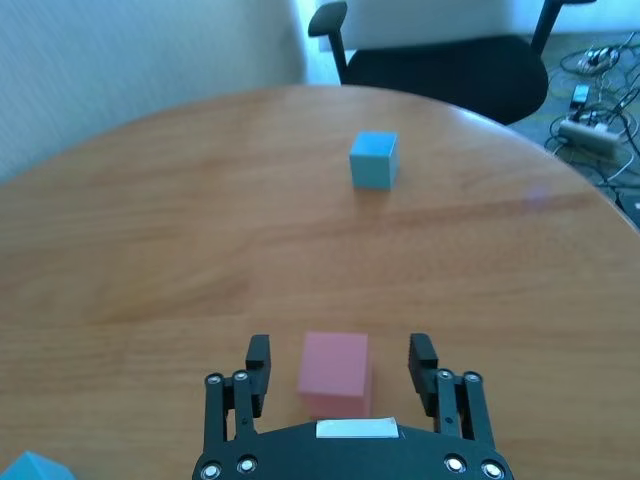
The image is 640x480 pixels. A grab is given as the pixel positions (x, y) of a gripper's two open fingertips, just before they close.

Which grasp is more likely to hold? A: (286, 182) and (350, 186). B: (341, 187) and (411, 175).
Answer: B

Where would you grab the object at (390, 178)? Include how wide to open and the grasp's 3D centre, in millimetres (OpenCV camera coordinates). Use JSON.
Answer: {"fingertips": [[343, 167], [410, 171]], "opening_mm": 53, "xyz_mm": [47, -58, 305]}

